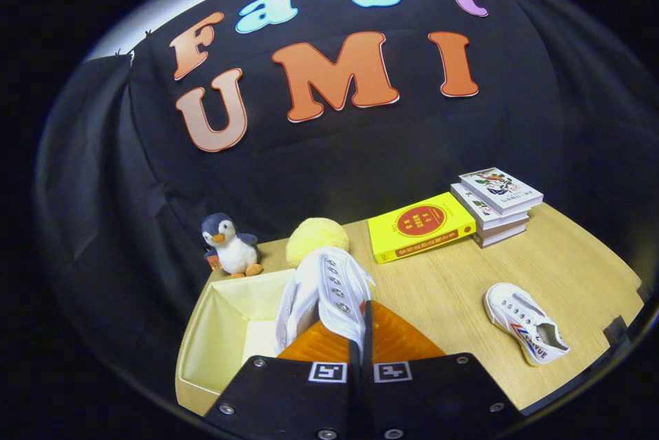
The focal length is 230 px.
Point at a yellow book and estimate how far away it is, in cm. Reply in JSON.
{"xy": [421, 226], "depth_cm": 56.1}
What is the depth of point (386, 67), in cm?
58.1
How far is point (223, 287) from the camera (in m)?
0.355
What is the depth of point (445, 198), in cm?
62.6
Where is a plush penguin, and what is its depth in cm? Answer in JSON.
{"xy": [230, 245], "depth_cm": 57.4}
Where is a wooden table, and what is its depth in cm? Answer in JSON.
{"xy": [436, 290], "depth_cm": 43.4}
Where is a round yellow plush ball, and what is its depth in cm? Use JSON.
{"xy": [316, 236], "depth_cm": 52.0}
